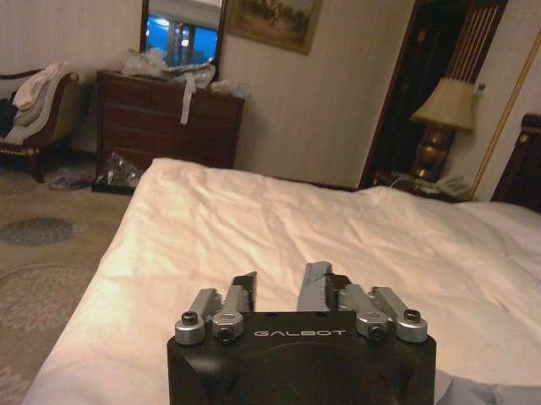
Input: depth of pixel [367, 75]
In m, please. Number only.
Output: 3.57
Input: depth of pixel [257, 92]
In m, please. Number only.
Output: 3.39
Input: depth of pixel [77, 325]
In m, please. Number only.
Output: 0.57
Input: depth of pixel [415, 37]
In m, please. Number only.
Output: 3.36
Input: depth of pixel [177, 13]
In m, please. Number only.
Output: 2.95
